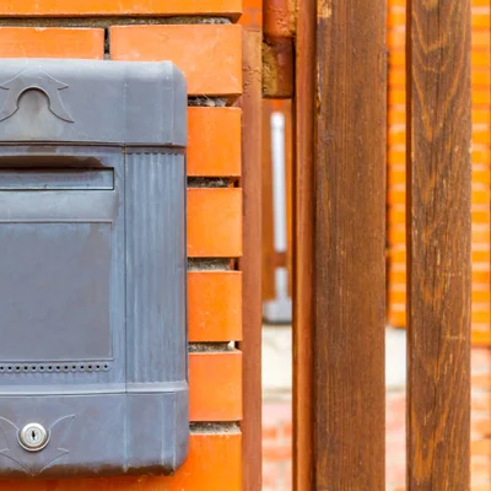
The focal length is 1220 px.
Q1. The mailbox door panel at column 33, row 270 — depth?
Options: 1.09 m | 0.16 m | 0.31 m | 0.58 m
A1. 1.09 m

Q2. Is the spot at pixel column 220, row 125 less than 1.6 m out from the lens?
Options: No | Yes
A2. Yes

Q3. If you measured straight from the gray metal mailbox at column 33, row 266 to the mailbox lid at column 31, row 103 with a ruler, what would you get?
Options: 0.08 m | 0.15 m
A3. 0.15 m

